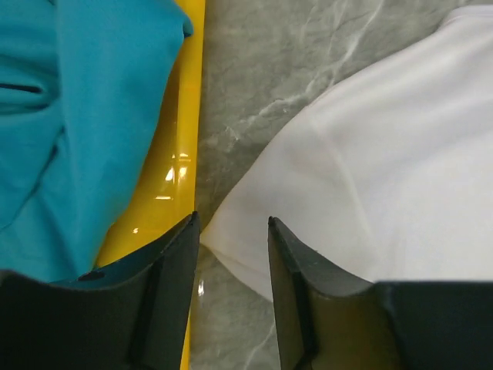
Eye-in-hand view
how far to the cloth @ 86,65 from the fingertips
Answer: Roughly 0.109 meters.
How far is the fingertip position from the white fabric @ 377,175?
Answer: Roughly 0.156 meters.
